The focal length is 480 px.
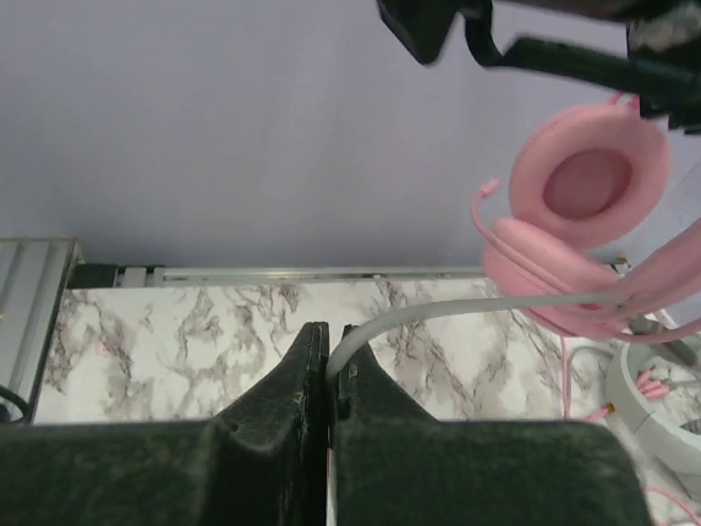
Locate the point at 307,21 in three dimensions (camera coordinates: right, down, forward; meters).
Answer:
(-0.035, -0.198, 0.397)

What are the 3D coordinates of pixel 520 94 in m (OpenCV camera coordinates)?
(0.172, -0.170, 0.484)

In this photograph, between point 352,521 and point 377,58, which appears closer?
point 352,521

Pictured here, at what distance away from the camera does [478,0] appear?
10.5cm

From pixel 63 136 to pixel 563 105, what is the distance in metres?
0.49

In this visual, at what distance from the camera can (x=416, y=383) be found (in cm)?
48.7

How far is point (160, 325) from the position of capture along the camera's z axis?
47.8 cm

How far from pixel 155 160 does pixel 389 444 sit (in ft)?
1.60

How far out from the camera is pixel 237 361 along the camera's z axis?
467mm

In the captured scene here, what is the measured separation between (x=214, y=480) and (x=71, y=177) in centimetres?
51.3

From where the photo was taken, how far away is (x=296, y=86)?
0.44m

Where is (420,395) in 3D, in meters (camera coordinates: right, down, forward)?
(0.070, 0.133, 0.477)

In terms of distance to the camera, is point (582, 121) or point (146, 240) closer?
point (582, 121)

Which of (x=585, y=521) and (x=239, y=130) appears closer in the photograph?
(x=585, y=521)

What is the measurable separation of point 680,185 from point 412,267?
376 millimetres

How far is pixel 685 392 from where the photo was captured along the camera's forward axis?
54.2cm

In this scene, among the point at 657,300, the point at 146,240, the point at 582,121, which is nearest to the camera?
the point at 657,300

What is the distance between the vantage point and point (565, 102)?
1.643ft

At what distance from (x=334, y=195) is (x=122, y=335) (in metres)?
0.26

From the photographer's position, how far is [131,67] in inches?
15.77

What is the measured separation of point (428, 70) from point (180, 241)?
32.4 cm

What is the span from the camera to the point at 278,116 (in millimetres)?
456

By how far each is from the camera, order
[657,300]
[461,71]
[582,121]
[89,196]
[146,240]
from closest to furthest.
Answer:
1. [657,300]
2. [582,121]
3. [461,71]
4. [89,196]
5. [146,240]
